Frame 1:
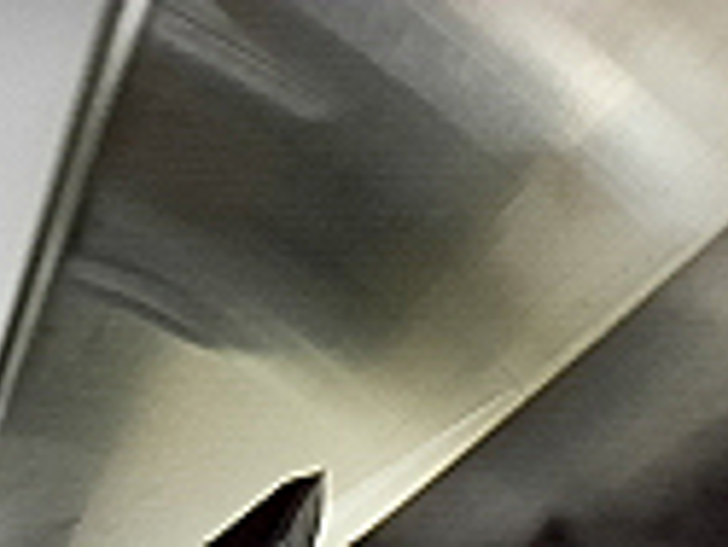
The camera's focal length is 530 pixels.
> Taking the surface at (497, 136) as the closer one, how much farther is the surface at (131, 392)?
6.0 centimeters
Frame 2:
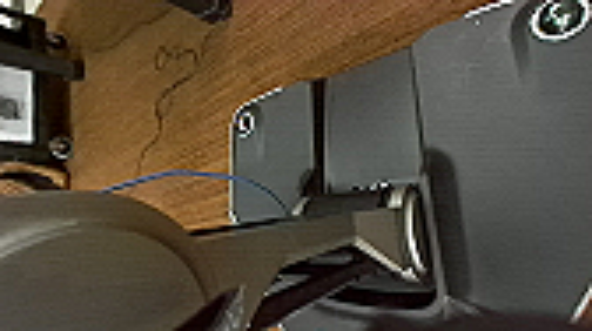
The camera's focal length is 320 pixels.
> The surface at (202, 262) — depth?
14.5 centimeters
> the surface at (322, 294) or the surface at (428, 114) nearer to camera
The surface at (322, 294)
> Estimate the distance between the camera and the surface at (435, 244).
39.9 centimeters
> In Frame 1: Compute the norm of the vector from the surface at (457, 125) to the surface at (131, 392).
20.7 centimeters
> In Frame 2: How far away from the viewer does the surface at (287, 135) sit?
63.4 centimeters
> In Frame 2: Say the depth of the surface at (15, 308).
11.6 centimeters
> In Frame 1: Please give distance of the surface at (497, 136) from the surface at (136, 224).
14.5 centimeters
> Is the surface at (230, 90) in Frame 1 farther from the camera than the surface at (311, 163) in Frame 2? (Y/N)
N
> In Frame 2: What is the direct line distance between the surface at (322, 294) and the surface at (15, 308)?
23.2 centimeters
